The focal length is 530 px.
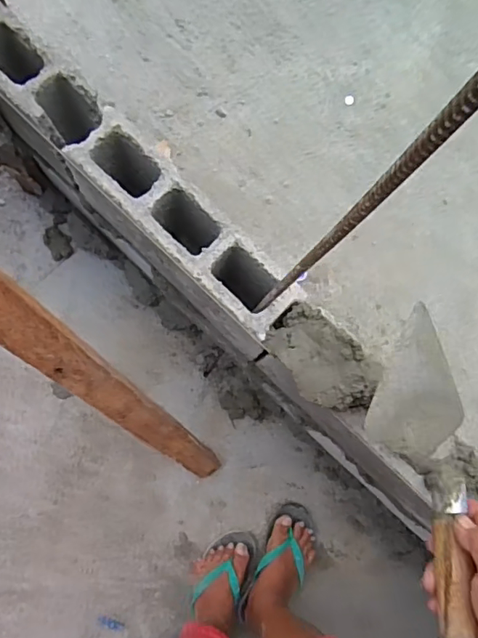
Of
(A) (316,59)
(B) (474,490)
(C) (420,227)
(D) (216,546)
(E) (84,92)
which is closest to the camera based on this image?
(B) (474,490)

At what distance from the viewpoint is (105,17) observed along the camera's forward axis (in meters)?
1.251

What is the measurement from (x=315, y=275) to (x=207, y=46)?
601 mm

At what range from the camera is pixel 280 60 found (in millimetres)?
1289

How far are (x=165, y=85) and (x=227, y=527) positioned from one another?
1.006 metres

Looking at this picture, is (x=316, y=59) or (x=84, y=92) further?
(x=316, y=59)

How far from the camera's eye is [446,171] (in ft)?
4.057

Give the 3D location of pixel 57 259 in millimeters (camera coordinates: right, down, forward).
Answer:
(-402, -131, 1169)

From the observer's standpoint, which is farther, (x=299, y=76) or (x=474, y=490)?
(x=299, y=76)

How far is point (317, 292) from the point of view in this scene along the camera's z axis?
1.210 meters

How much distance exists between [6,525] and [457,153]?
127.7 cm

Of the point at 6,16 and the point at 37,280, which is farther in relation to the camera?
the point at 37,280

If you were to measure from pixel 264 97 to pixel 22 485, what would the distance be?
1027 mm

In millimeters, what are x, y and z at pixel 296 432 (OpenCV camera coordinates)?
(125, 251, 1149)

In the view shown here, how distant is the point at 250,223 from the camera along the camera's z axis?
118.9 cm

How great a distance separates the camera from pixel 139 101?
124.0 cm

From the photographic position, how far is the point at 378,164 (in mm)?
1311

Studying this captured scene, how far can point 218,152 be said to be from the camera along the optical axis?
1238mm

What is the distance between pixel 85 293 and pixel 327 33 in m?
0.858

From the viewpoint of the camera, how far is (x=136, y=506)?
3.637 ft

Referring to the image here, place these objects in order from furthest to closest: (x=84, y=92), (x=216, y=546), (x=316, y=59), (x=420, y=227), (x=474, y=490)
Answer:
(x=316, y=59)
(x=420, y=227)
(x=216, y=546)
(x=84, y=92)
(x=474, y=490)

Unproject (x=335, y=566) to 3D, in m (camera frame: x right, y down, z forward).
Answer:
(0.208, 0.535, 1.118)

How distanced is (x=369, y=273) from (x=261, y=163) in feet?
1.177
